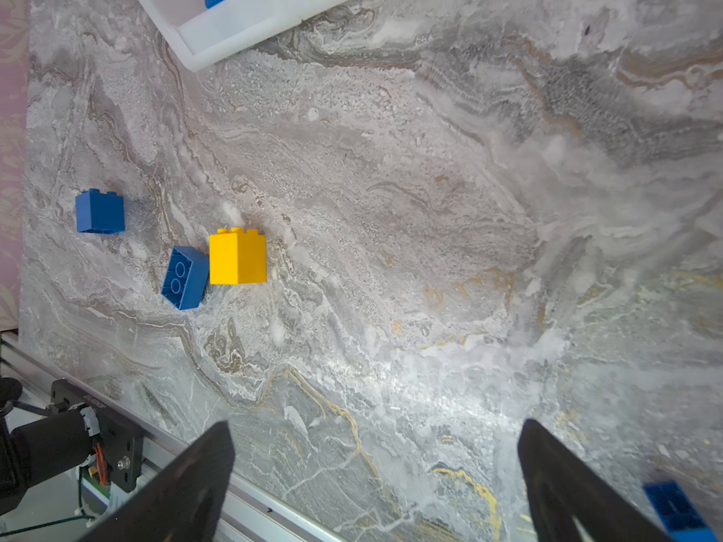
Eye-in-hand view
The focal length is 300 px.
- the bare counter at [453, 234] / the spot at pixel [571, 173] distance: 0.07 meters
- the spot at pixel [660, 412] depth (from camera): 0.15 meters
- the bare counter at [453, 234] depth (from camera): 0.20 meters
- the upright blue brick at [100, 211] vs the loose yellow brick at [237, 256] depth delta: 0.10 meters
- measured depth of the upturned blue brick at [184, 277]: 0.29 meters
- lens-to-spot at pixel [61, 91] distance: 0.43 meters
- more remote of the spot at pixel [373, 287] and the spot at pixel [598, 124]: the spot at pixel [373, 287]
